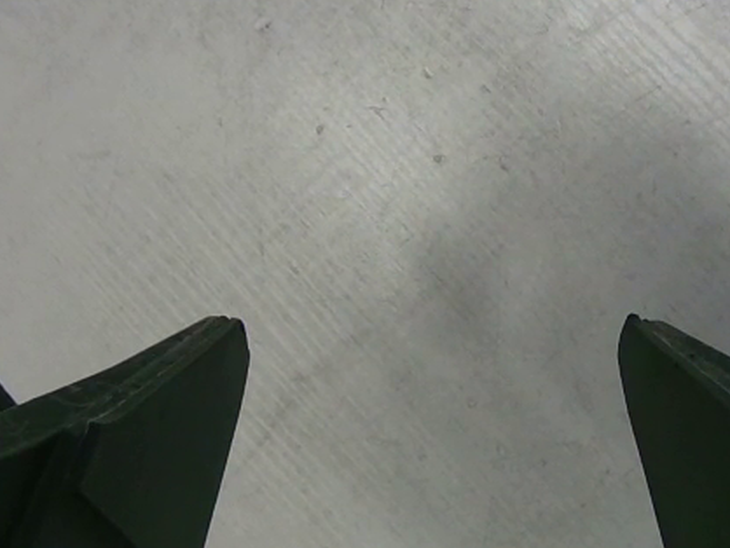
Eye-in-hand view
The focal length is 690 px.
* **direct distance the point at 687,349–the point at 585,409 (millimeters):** 96
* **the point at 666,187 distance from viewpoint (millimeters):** 182
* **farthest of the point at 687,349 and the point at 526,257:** point at 526,257
